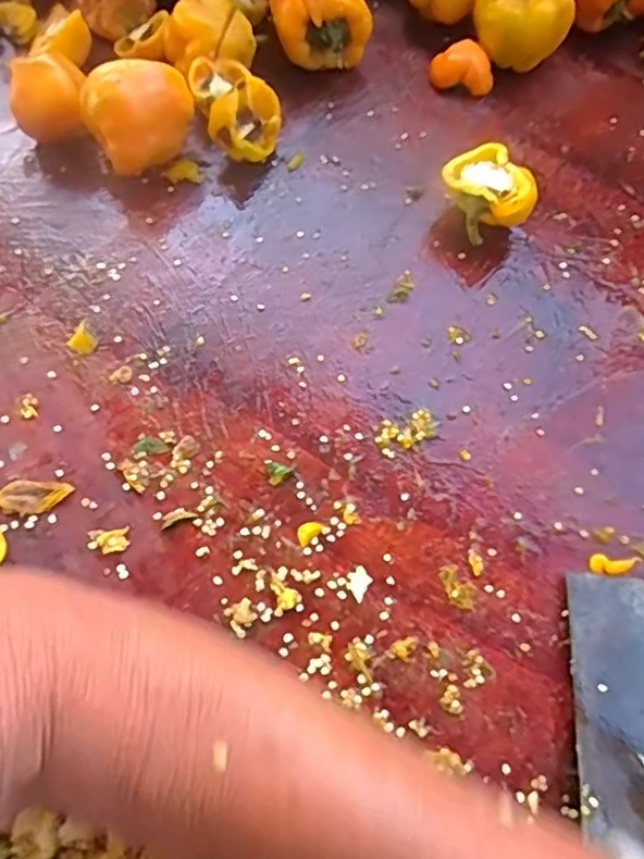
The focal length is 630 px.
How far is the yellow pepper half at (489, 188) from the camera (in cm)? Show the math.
Opposite edges: (472, 149), (511, 227)
Physical size ≈ 6.4 cm
Apparent size = √((511 − 472)² + (227 − 149)²) = 87 px
Depth = focal length × physical size / apparent size = 630 × 6.4 / 87 = 46.3 cm
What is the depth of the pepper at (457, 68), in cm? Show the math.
Opposite edges: (428, 72), (492, 73)
Physical size ≈ 5.4 cm
Apparent size = √((492 − 428)² + (73 − 72)²) = 64 px
Depth = focal length × physical size / apparent size = 630 × 5.4 / 64 = 53.2 cm
